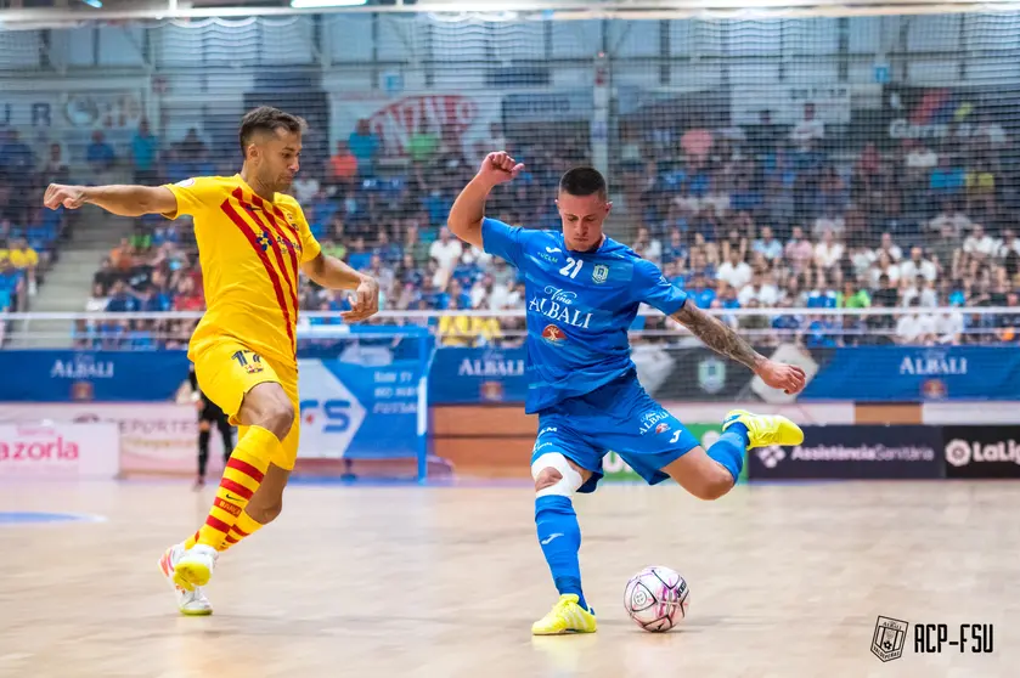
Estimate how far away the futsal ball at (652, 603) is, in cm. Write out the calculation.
Opposite edges: (656, 565), (656, 632)
Actual size ≈ 29.2 cm
Apparent size = 632 - 565 = 67 px
Focal length ≈ 1350 px
Depth = focal length * actual size / apparent size = 1350 * 29.2 / 67 = 588.4 cm
